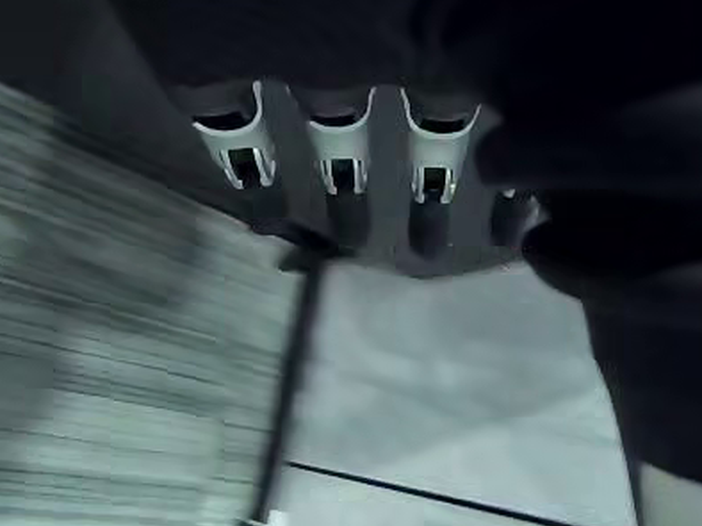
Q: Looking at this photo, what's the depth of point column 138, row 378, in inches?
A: ~23.8 in.
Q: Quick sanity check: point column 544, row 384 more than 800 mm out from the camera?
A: No.
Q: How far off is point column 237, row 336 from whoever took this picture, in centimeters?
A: ~67.4 cm.
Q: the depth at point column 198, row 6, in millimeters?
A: ~74 mm.
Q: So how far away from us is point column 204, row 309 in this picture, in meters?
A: ~0.658 m.
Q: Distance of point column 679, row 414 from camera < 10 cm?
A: Yes.
